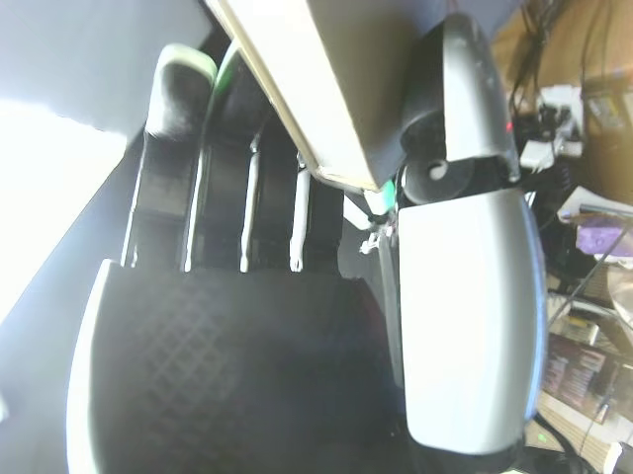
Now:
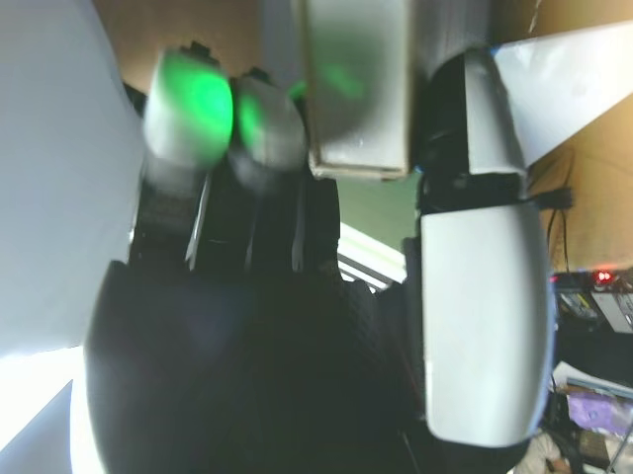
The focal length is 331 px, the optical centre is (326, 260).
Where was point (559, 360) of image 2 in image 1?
[574, 186]
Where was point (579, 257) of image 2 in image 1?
[618, 57]
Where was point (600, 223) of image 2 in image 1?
out of view
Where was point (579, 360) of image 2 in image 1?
[596, 184]
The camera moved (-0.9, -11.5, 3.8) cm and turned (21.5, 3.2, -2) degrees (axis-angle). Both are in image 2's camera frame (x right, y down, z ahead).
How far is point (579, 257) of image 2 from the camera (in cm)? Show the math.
In image 1: (618, 57)
Lens distortion: too large to triangulate
Depth ≈ 71.6 cm
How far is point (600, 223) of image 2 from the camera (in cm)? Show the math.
In image 1: out of view, so can't triangulate
Depth ≈ 70.6 cm
